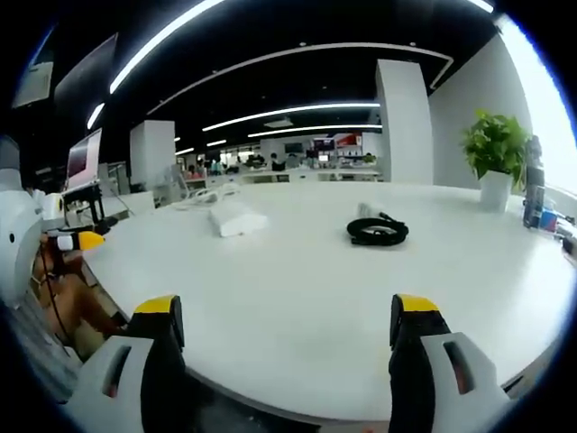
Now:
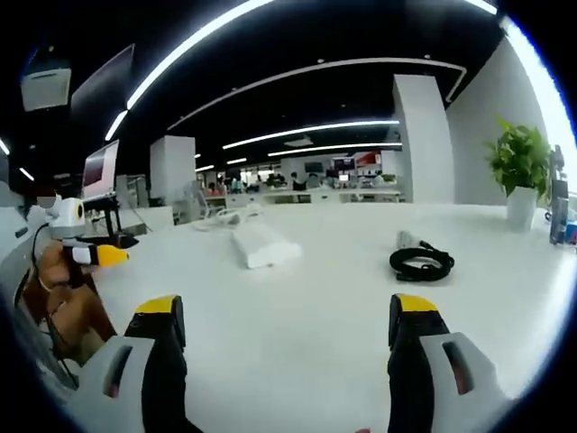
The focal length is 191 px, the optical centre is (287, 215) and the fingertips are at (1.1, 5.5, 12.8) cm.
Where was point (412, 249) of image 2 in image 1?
[371, 219]
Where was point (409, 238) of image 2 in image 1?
[368, 209]
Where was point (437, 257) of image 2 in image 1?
[394, 226]
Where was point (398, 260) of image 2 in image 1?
[357, 228]
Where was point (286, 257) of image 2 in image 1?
[256, 228]
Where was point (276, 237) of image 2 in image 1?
[248, 211]
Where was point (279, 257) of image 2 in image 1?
[249, 227]
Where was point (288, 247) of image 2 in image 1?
[257, 218]
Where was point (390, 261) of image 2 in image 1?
[348, 228]
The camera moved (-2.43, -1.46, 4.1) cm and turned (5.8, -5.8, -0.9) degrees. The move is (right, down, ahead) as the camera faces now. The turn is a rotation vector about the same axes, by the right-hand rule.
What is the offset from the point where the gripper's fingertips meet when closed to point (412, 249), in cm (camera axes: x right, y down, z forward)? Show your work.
Match in image 1: (371, 219)
Lens distortion: too large to triangulate
Depth by eye ≈ 25.9 cm
Right of the camera ≈ 20.5 cm
Down from the camera ≈ 5.5 cm
From the fingertips = (right, down, depth) − fingertips = (20.5, 5.5, 25.9) − (1.1, 5.5, 12.8) = (19.4, 0.0, 13.1) cm
Between the fingers? no
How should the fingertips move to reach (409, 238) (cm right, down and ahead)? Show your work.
Match in image 1: (368, 209)
Lens distortion: too large to triangulate
Depth by eye ≈ 27.8 cm
Right of the camera ≈ 21.2 cm
Down from the camera ≈ 4.0 cm
From the fingertips = (right, down, depth) − fingertips = (21.2, 4.0, 27.8) − (1.1, 5.5, 12.8) = (20.1, -1.5, 15.0) cm
Between the fingers? no
